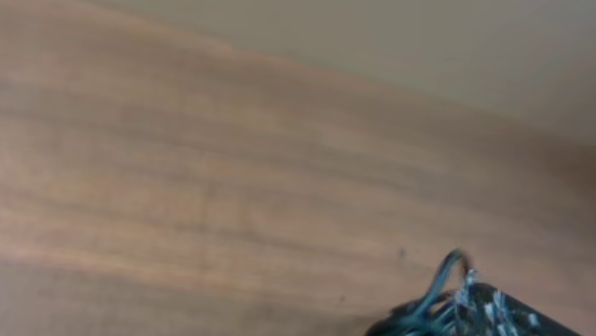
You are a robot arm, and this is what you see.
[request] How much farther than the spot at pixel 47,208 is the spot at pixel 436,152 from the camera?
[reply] 11.6 inches.
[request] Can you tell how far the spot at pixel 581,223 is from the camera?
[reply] 24.3 inches.
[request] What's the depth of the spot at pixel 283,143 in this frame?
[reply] 19.4 inches.
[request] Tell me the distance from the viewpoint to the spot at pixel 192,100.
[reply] 19.0 inches.
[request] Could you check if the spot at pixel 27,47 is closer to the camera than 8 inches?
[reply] No.
